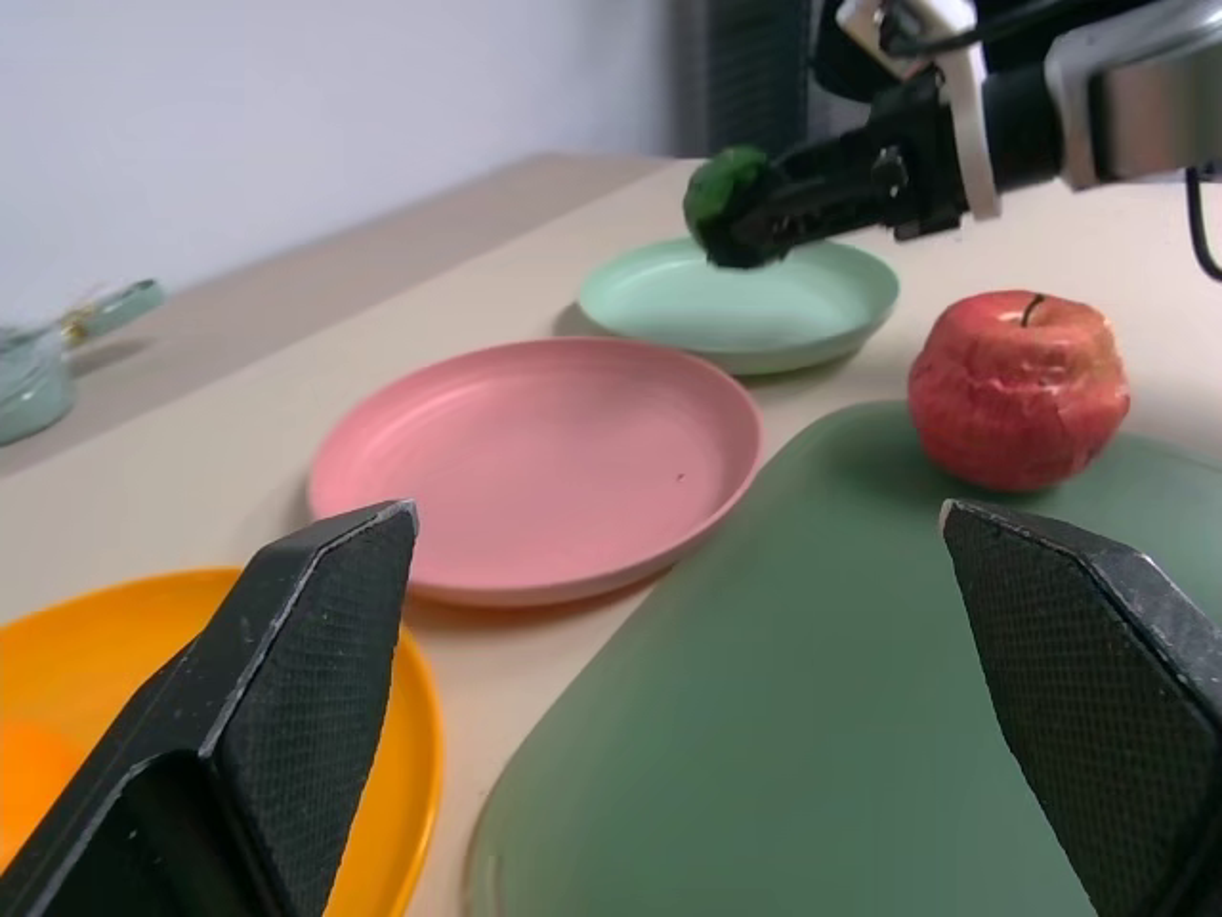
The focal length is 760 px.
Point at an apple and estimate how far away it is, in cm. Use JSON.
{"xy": [1016, 381], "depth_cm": 26.0}
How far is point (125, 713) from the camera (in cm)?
6.0
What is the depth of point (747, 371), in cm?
39.4
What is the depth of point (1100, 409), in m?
0.258
